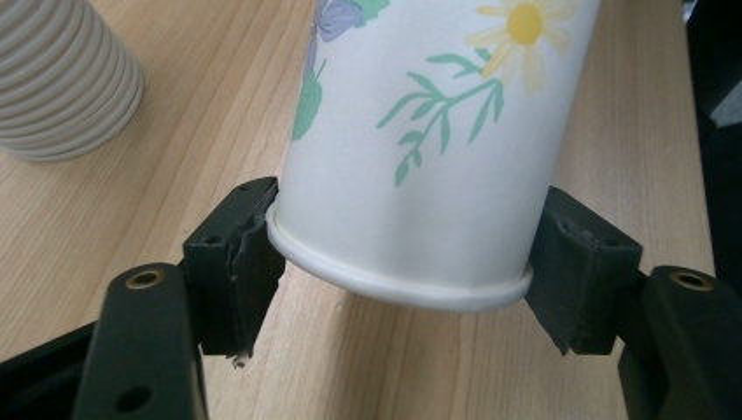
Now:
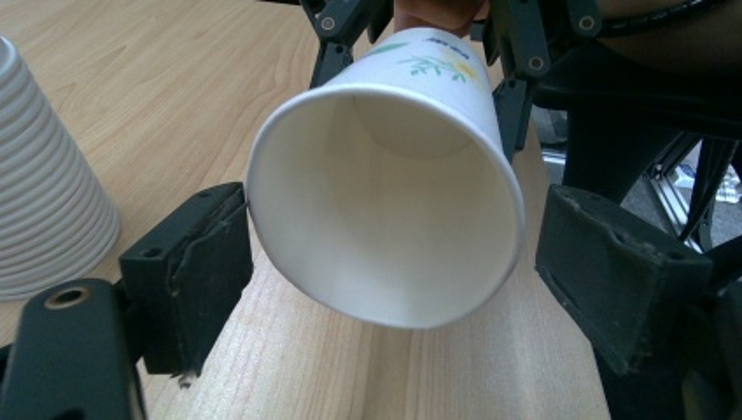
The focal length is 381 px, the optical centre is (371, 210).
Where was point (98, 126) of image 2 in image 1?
out of view
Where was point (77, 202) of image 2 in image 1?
[82, 48]
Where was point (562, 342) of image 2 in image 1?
[672, 226]
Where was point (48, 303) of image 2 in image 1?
on the gripper
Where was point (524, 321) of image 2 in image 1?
[623, 199]
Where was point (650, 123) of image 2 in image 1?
out of view
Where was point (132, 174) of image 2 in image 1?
[150, 20]
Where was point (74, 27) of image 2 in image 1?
out of view
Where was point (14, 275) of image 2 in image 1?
[38, 135]
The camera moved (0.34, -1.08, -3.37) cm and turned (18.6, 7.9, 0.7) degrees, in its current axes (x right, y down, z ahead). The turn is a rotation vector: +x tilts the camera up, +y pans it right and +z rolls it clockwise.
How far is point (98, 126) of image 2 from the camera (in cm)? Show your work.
Same point in image 1: out of view, so can't triangulate
Estimated depth ≈ 27.5 cm
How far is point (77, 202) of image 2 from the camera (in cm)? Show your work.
Same point in image 1: (82, 48)
Lens distortion: small
Corrected for the turn = (82, 48) rotated by (-18.6, -7.9, -0.7) degrees = (18, 174)
Shift in x = 18 - 77 = -59 px
Pixels from centre = 18 - 371 = -353 px
Depth = (focal length * move right - pixels from centre * move ahead) / shift = (381 * 0.34 - (-353) * (-3.37)) / (-59) = (129.54 - 1189.61) / (-59) = -1060.07 / (-59) = 18.0 cm
